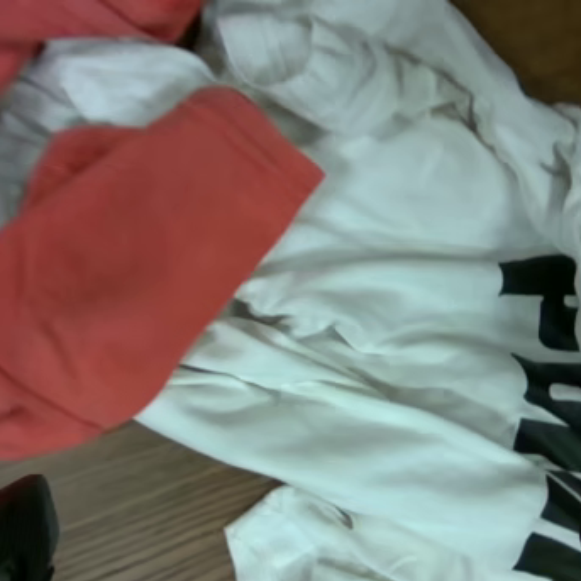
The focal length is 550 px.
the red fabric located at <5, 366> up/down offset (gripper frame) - 3.7 centimeters down
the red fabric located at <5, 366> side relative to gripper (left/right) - left
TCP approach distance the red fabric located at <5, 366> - 10.6 centimeters
